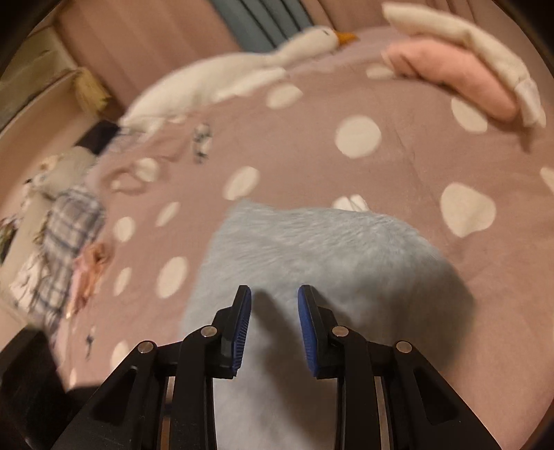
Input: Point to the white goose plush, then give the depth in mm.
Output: (235, 80), 482mm
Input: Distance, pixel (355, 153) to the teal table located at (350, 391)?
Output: Not in view.
